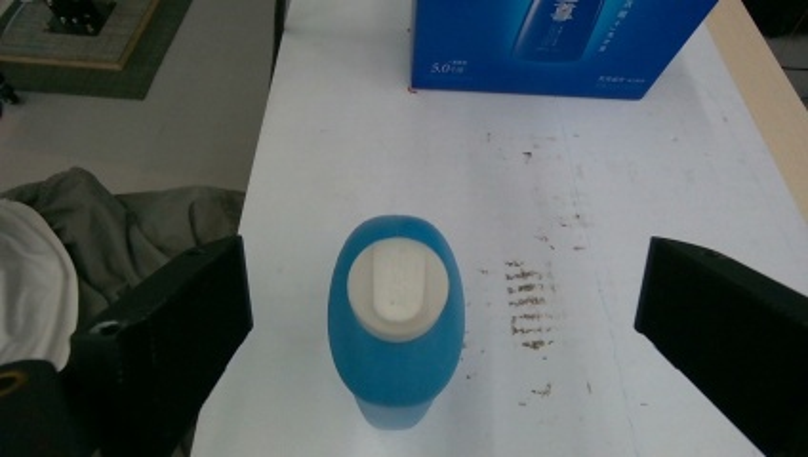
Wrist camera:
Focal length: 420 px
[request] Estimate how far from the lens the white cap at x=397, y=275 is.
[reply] 12.7 centimetres.
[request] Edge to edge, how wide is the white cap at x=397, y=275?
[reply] 3.2 centimetres.
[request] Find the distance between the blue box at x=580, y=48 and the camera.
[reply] 38.0 centimetres.
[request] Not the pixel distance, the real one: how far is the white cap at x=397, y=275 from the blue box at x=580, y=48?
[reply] 35.2 centimetres.
